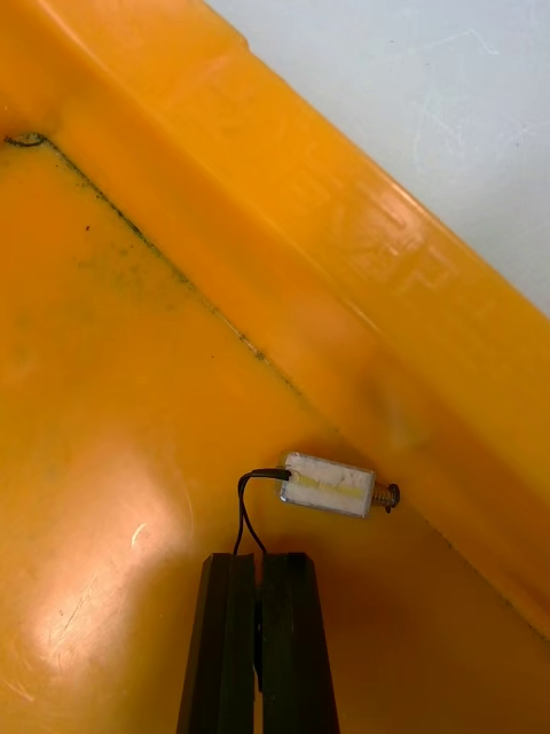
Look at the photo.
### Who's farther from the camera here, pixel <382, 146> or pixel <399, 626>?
Pixel <382, 146> is deeper.

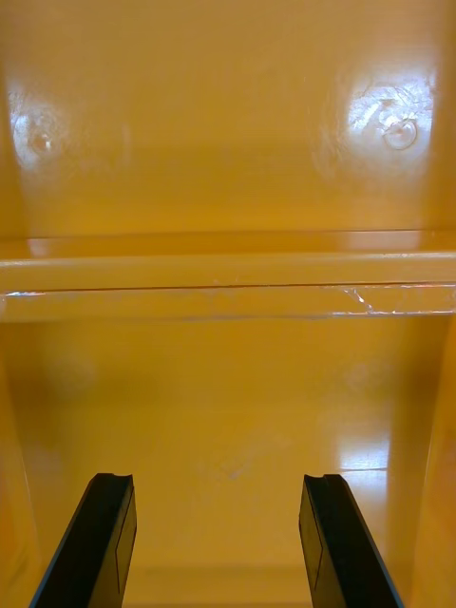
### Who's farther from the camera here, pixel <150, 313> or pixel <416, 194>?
Pixel <416, 194> is deeper.

